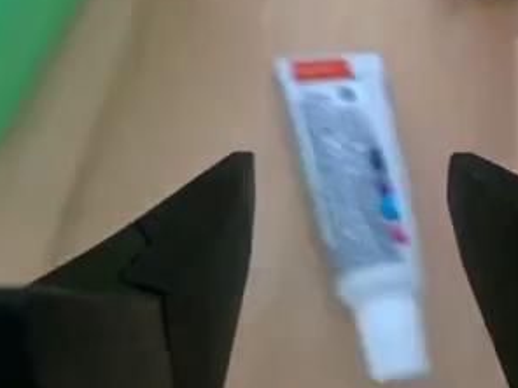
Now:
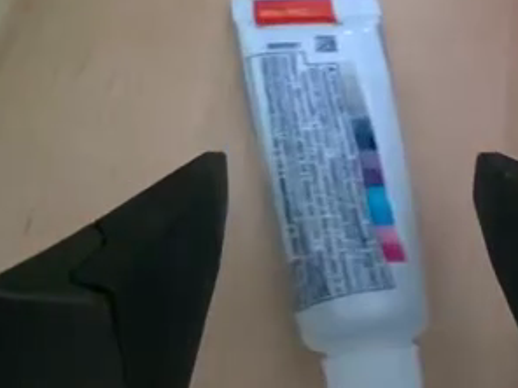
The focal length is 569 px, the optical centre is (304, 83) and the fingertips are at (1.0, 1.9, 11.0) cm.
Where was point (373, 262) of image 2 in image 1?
[387, 244]
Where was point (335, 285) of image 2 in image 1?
[361, 259]
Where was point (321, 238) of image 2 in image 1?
[350, 231]
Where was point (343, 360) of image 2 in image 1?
[368, 308]
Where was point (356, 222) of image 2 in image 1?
[374, 219]
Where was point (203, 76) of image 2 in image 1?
[260, 119]
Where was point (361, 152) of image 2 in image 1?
[375, 171]
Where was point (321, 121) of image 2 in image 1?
[347, 150]
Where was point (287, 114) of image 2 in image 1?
[324, 146]
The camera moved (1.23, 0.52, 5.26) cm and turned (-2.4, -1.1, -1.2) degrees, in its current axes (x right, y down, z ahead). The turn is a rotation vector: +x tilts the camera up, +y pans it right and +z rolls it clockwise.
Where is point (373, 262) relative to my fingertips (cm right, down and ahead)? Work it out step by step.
Same point in image 1: (387, 244)
Lens distortion: small
With the camera's turn undone = (387, 244) rotated by (2.4, 1.1, 1.2) degrees = (394, 221)
Parallax in y = 221 − 262 = -41 px
Pixels from centre = 221 − 83 = 138 px
Depth = (focal length × move down − pixels from centre × move ahead) ÷ parallax = (569 × 0.52 − 138 × 5.26) ÷ (-41) = (295.88 − 725.88) ÷ (-41) = -430 ÷ (-41) = 10.5 cm
Right of the camera = (x − centre x) × depth ÷ focal length = (373 − 304) × 10.5 ÷ 569 = 1.3 cm
Down from the camera = (y − centre y) × depth ÷ focal length = (262 − 83) × 10.5 ÷ 569 = 3.3 cm
From the fingertips = (right, down, depth) − fingertips = (1.3, 3.3, 10.5) − (1.0, 1.9, 11.0) = (0.3, 1.4, -0.5) cm
If I closed now, would that point be between the fingertips? maybe
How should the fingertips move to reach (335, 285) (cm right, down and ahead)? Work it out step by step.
Same point in image 1: (361, 259)
Lens distortion: small
With the camera's turn undone = (361, 259) rotated by (2.4, 1.1, 1.2) degrees = (368, 235)
Parallax in y = 235 − 285 = -50 px
Pixels from centre = 235 − 83 = 152 px
Depth = (focal length × move down − pixels from centre × move ahead) ÷ parallax = (569 × 0.52 − 152 × 5.26) ÷ (-50) = (295.88 − 799.52) ÷ (-50) = -503.64 ÷ (-50) = 10.1 cm
Right of the camera = (x − centre x) × depth ÷ focal length = (335 − 304) × 10.1 ÷ 569 = 0.6 cm
Down from the camera = (y − centre y) × depth ÷ focal length = (285 − 83) × 10.1 ÷ 569 = 3.6 cm
From the fingertips = (right, down, depth) − fingertips = (0.6, 3.6, 10.1) − (1.0, 1.9, 11.0) = (-0.4, 1.7, -0.9) cm
If I closed now, would that point be between the fingertips? maybe
